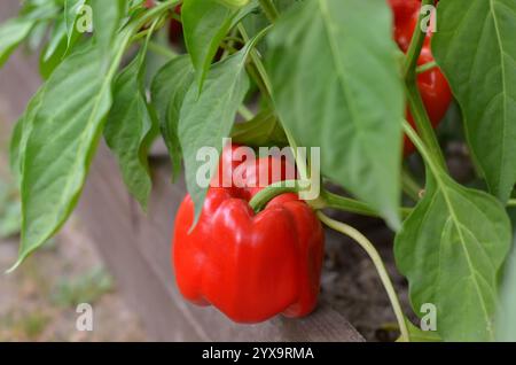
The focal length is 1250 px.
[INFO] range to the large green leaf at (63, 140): 58.9 cm
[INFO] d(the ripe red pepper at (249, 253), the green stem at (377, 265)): 6.6 cm
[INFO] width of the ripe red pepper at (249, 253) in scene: 8.4 cm
